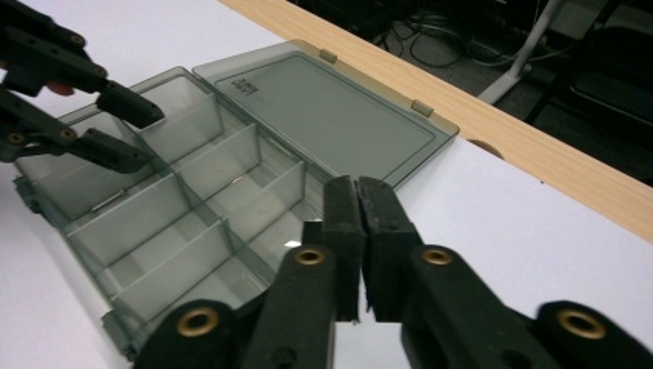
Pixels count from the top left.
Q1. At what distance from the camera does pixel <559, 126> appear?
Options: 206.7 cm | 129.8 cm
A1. 129.8 cm

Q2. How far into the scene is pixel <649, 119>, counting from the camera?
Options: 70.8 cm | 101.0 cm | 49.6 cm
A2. 70.8 cm

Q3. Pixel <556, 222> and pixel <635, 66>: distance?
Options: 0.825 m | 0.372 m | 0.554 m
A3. 0.825 m

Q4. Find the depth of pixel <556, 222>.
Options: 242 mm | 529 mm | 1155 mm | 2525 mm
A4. 242 mm

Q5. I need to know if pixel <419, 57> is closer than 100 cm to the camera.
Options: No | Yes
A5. No

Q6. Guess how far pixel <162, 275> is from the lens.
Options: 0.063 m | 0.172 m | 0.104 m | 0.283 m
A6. 0.172 m

